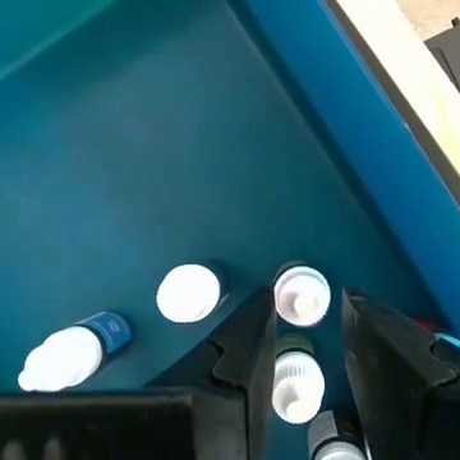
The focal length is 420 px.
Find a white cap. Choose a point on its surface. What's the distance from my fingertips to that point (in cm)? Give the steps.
Where the fingertips would meet: pixel (311, 302), depth ~ 10.9 cm
White cap: pixel (300, 285), depth ~ 11.8 cm
Forward = object depth - fingertip depth = 11.8 - 10.9 = 0.9 cm
Right of the fingertips ~ -0.2 cm
Down from the fingertips ~ -0.3 cm
Distance = sqrt(forward**2 + right**2 + down**2) = sqrt(0.9**2 + (-0.2)**2 + (-0.3)**2) = 1.0 cm
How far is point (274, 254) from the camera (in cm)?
16.1
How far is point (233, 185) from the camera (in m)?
0.16
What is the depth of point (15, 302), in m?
0.17
